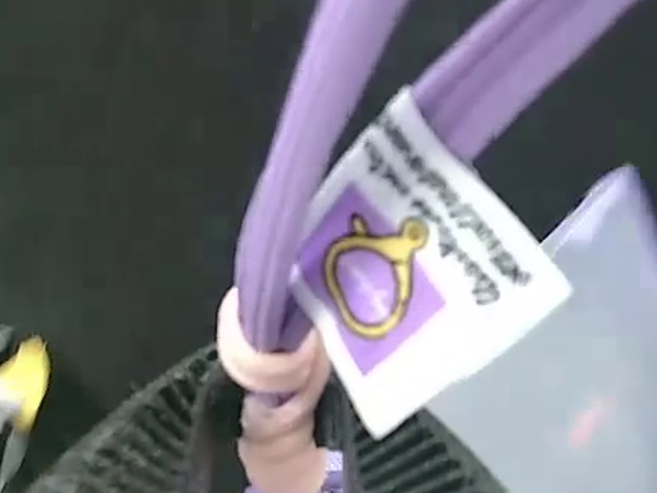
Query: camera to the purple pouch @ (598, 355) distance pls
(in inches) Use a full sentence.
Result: Measured from the camera, the purple pouch @ (598, 355) is 12.9 inches away.
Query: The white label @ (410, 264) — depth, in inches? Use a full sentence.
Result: Relative to the camera, the white label @ (410, 264) sits at a depth of 3.4 inches.
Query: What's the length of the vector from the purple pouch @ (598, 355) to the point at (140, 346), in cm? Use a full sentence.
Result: The point at (140, 346) lies at a distance from the purple pouch @ (598, 355) of about 21.6 centimeters.
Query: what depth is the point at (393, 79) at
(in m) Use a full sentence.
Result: The distance between the lens and the point at (393, 79) is 0.362 meters.
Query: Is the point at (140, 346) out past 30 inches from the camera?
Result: no
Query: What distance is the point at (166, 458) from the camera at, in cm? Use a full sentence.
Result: The point at (166, 458) is at a depth of 9.6 centimeters.
